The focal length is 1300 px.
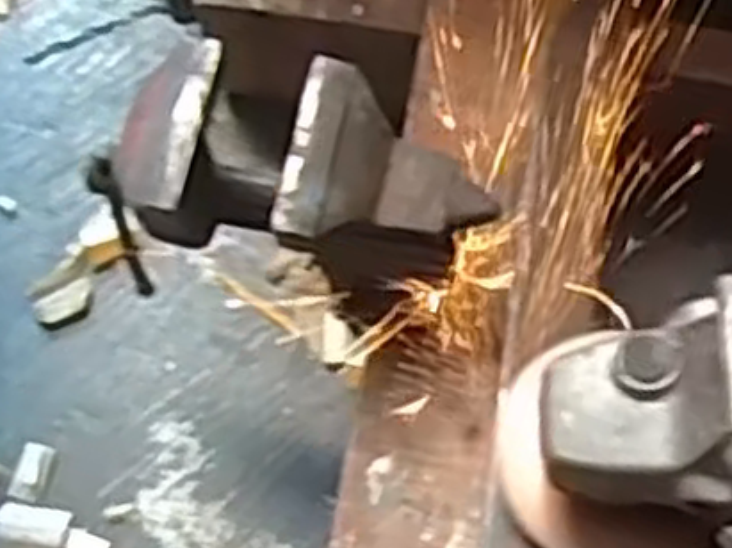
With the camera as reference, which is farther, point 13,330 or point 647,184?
point 13,330

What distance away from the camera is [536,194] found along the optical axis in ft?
1.536

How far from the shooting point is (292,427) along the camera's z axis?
570 mm

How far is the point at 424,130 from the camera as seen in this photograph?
1.626 ft

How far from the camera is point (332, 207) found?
1.330 feet

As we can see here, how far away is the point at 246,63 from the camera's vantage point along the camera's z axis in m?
0.617

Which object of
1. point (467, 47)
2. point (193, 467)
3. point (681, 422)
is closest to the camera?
point (681, 422)

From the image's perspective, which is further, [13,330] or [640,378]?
[13,330]

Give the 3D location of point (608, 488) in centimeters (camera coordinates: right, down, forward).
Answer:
(7.3, 6.5, 39.0)

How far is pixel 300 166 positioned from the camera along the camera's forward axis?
405mm

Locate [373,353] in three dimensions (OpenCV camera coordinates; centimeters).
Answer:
(0.3, 2.8, 45.7)

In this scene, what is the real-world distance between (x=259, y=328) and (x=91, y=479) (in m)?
0.099

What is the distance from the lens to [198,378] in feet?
1.903

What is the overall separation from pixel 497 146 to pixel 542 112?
0.021 meters

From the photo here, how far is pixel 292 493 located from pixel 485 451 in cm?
13.6

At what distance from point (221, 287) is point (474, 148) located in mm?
157

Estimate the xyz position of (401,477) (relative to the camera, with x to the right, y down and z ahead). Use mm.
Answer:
(12, 71, 448)

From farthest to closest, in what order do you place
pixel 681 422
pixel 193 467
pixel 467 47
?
pixel 193 467
pixel 467 47
pixel 681 422

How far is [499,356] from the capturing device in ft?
1.498

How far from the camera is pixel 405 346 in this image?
1.502ft

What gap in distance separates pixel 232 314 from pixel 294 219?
19.5 centimetres

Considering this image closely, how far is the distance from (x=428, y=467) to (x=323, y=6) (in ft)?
0.692
